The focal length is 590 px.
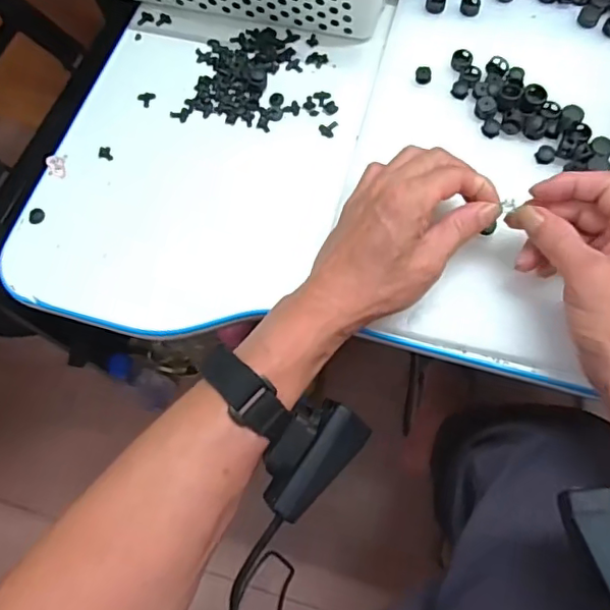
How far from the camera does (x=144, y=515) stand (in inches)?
12.47

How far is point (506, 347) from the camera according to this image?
0.40m

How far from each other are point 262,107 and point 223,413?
0.26m

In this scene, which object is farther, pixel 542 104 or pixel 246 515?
pixel 246 515

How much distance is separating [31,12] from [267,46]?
28.1 centimetres

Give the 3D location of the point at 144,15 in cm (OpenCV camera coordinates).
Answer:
(-15.0, -26.9, 52.5)

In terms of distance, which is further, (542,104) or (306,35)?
(306,35)

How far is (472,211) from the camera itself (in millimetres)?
371

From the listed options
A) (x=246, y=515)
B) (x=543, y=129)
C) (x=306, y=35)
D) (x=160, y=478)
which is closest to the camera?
(x=160, y=478)

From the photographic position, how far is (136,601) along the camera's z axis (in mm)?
311

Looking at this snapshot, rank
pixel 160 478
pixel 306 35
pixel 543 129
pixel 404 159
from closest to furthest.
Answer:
pixel 160 478 < pixel 404 159 < pixel 543 129 < pixel 306 35

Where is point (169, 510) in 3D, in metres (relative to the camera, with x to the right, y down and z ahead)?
(-0.068, 0.103, 0.320)

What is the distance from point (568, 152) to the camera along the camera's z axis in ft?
1.40

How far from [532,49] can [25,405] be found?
1017 millimetres

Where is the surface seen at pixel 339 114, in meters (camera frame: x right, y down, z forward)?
(0.029, -0.158, 0.472)

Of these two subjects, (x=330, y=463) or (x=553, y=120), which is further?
(x=553, y=120)

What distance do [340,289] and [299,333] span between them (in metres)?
0.04

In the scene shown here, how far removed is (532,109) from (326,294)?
0.23 m

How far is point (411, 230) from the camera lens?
0.35 metres

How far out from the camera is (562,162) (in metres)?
0.43

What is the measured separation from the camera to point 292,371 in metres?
0.35

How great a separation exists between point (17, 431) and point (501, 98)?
0.99 metres

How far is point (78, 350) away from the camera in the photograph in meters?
0.81
